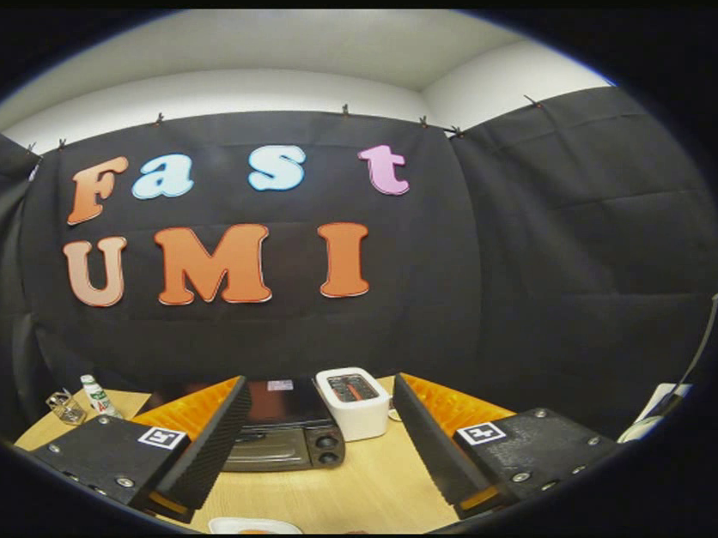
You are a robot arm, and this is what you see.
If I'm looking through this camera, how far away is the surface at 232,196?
0.917 m.
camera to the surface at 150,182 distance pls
0.817 m.
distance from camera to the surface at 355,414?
0.522 m.
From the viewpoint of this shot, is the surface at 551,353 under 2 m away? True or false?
True.
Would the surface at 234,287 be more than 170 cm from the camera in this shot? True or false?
False.
